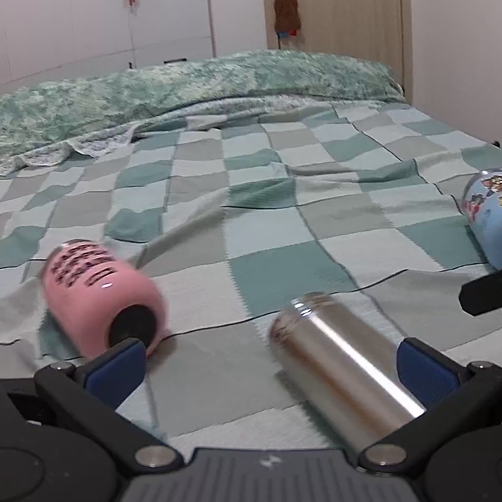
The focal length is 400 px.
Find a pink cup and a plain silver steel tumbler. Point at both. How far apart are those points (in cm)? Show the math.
Pink cup: pixel (103, 302), depth ≈ 25.5 cm
Plain silver steel tumbler: pixel (343, 365), depth ≈ 21.1 cm
Gap across the image ≈ 15.9 cm
Depth gap = 25.5 - 21.1 = 4.4 cm
Total distance = √(gap across the image² + depth gap²) = √(15.9² + 4.4²) = 16.5 cm
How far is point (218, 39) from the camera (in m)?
1.882
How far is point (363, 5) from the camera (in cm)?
194.0
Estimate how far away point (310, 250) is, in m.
0.414
